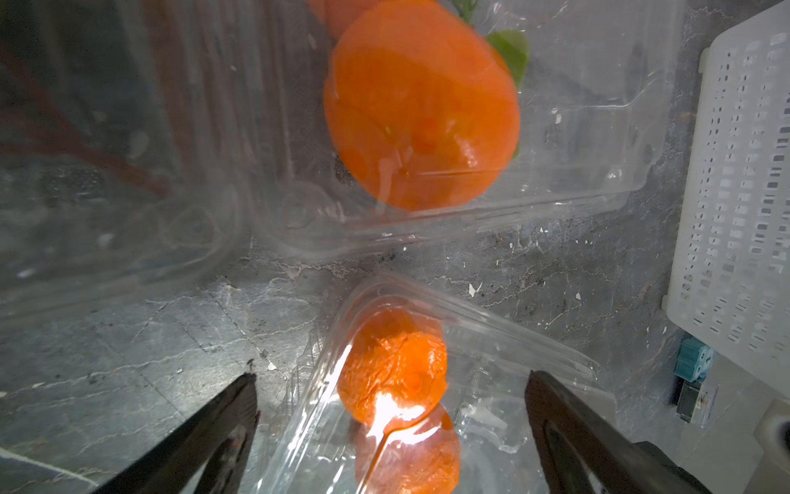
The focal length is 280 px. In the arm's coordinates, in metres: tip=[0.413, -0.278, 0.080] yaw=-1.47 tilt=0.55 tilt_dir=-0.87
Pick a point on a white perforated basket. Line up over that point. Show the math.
White perforated basket: at (720, 287)
Spot straight below the gripper: (342, 318)
Gap right in the image ≈ 0.357 m
Gap up in the image ≈ -0.026 m, ignoring height (the point only appears above the landing spot because of the viewpoint)
Image right, in the arm's axes = (cos(yaw), sin(yaw)) = (cos(-1.47), sin(-1.47)) = (0.101, -0.995)
Image up, in the arm's axes = (-sin(yaw), cos(yaw)) = (0.995, 0.101)
Move = gap right × image right + gap up × image up = 0.357 × (0.101, -0.995) + (-0.026) × (0.995, 0.101) = (0.010, -0.358) m
New position = tip + move = (0.413, -0.278) + (0.010, -0.358) = (0.423, -0.636) m
Distance to move = √(0.010² + (-0.358)²) = 0.358 m
Lined up before the move (within 0.02 m)? 0.358 ≥ 0.02, so no
